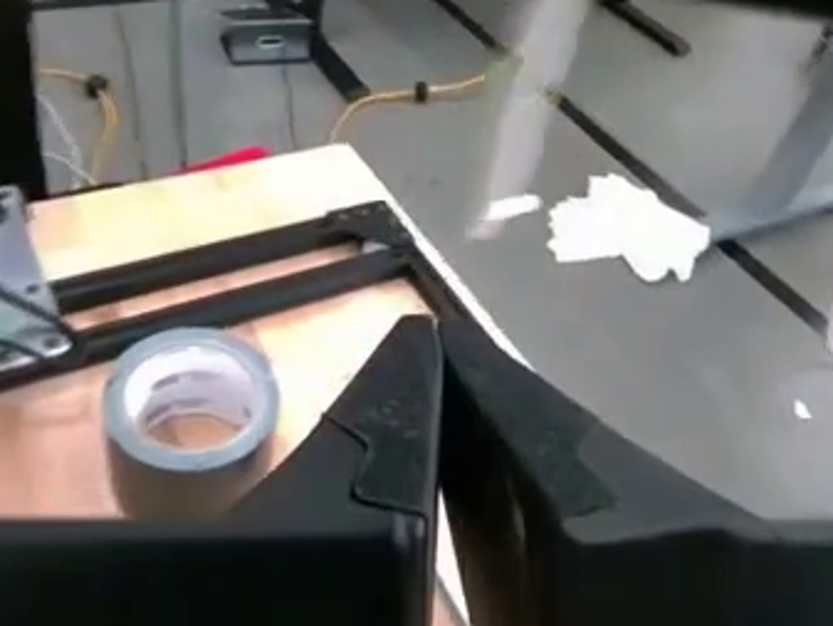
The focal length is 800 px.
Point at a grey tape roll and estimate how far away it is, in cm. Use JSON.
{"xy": [189, 372], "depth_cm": 52.1}
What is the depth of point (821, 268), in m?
2.130
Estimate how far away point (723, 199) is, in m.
2.292
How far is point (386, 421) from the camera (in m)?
0.073
